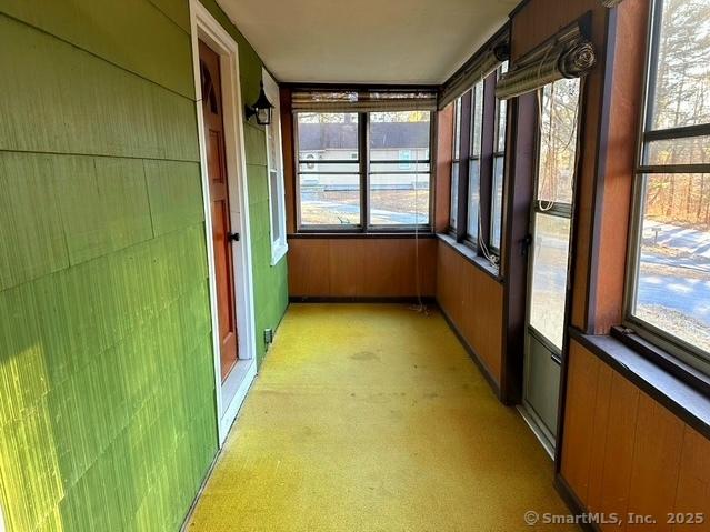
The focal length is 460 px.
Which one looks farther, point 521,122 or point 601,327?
point 521,122

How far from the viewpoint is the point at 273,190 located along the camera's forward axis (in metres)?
4.41

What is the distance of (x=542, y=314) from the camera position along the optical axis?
8.40 feet

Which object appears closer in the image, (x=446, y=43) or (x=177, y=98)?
(x=177, y=98)

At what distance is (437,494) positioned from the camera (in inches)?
83.0

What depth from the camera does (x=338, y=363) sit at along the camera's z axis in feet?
11.7

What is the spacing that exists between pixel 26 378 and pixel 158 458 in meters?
0.81

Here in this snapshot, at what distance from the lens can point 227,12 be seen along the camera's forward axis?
264cm

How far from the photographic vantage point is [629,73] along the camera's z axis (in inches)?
65.7

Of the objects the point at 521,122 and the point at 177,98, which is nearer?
the point at 177,98

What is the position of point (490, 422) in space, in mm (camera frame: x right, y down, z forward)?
(791, 914, 2705)

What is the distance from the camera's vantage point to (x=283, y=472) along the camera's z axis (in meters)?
2.28

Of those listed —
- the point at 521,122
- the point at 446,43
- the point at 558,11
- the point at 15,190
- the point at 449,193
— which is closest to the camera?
the point at 15,190

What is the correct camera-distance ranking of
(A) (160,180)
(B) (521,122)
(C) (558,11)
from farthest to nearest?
(B) (521,122) > (C) (558,11) > (A) (160,180)

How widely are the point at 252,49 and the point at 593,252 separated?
2.76 m

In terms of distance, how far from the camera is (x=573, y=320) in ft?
6.40

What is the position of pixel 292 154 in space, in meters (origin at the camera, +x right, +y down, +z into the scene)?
(-0.66, -1.18, 4.91)

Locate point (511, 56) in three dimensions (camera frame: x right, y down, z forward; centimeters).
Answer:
(91, -121, 268)

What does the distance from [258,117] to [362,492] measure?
8.45 feet

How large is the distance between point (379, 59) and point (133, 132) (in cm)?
269

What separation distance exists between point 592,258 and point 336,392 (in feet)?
6.20

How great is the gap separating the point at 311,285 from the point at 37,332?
413cm

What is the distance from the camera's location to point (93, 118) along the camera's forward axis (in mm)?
1311
